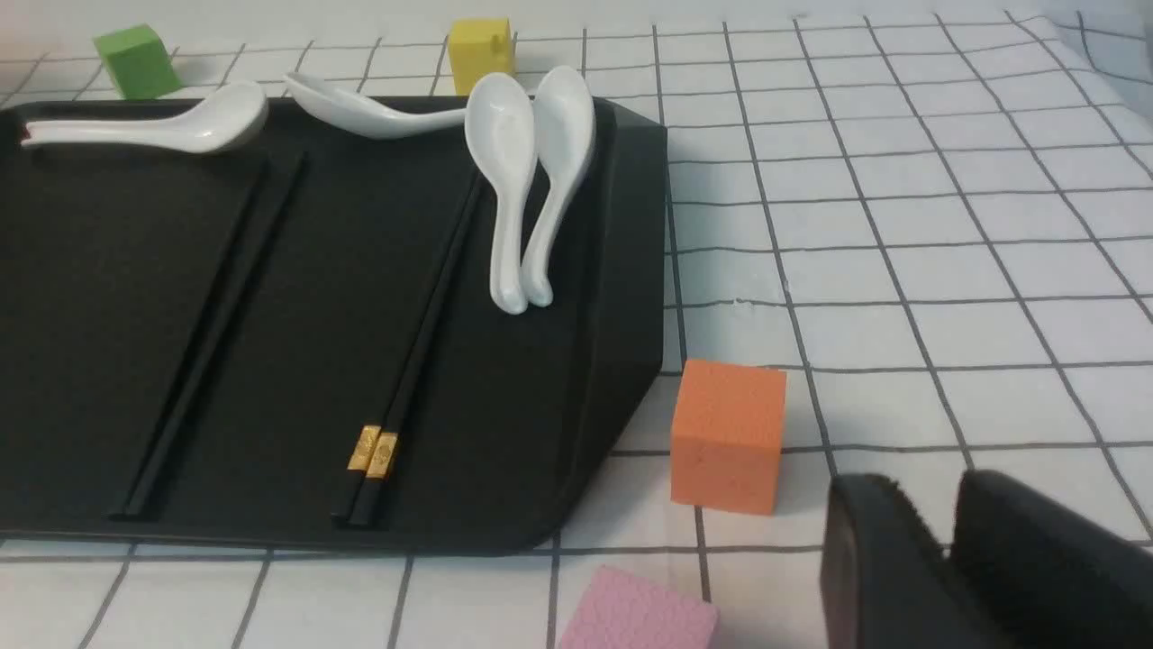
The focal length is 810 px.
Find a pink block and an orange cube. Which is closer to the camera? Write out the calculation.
Pink block: at (639, 613), depth ≈ 22.6 cm
Orange cube: at (727, 432), depth ≈ 26.4 cm
Comparison: 22.6 < 26.4
Closer to the camera: pink block
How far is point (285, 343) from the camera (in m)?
0.347
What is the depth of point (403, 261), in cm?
38.4
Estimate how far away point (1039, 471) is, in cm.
29.3
